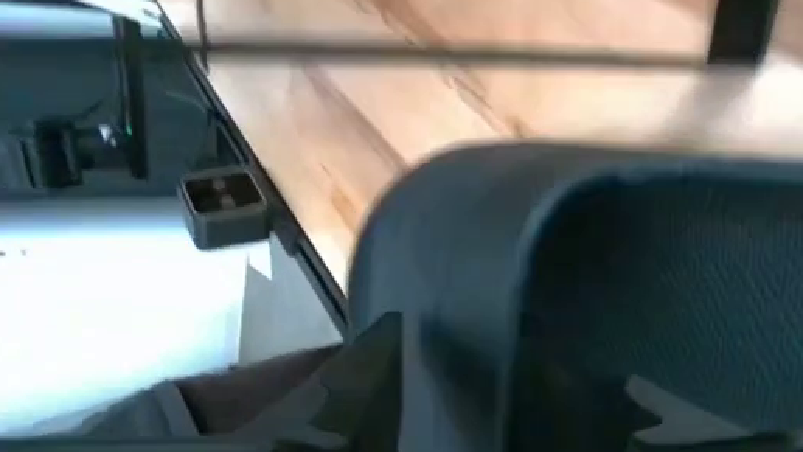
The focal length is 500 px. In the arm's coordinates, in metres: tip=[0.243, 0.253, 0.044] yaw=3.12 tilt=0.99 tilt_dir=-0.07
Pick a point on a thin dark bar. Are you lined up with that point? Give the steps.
Thin dark bar: at (752, 3)
Spot straight below the gripper: (462, 329)
Error right in the picture ≈ 0.019 m
Error up in the picture ≈ 0.067 m
Picture right, in the arm's axes = (cos(yaw), sin(yaw)) = (cos(3.12), sin(3.12)) = (-1.000, 0.022)
Picture up, in the arm's axes = (-sin(yaw), cos(yaw)) = (-0.022, -1.000)
Move = error right × picture right + error up × picture up = 0.019 × (-1.000, 0.022) + 0.067 × (-0.022, -1.000) = (-0.020, -0.067) m
Goal = tip + move = (0.243, 0.253) + (-0.020, -0.067) = (0.223, 0.186) m
Length of the move = √((-0.020)² + (-0.067)²) = 0.070 m
Lined up (within 0.02 m)? 0.070 ≥ 0.02, so no
